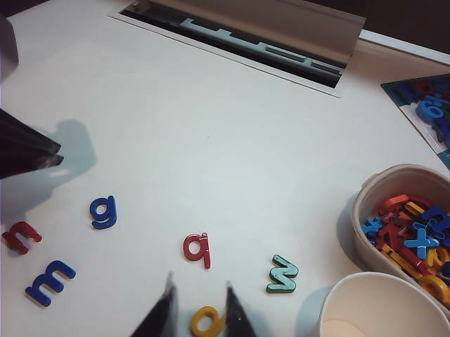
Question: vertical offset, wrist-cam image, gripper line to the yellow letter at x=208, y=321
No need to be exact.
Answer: down 16 cm

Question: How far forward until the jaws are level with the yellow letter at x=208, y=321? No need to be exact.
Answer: 9 cm

